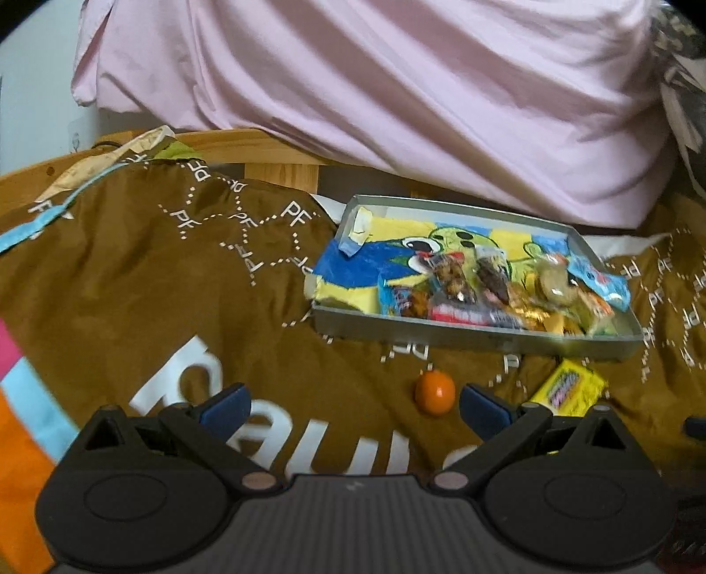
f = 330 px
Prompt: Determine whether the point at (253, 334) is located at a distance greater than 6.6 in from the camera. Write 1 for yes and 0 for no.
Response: 1

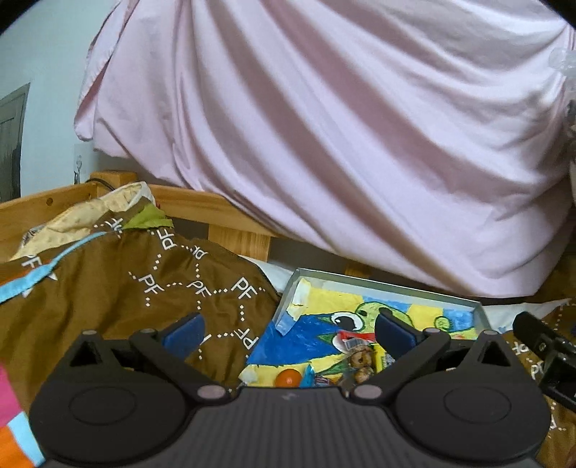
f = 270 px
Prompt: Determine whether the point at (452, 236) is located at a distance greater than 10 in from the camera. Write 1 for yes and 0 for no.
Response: 1

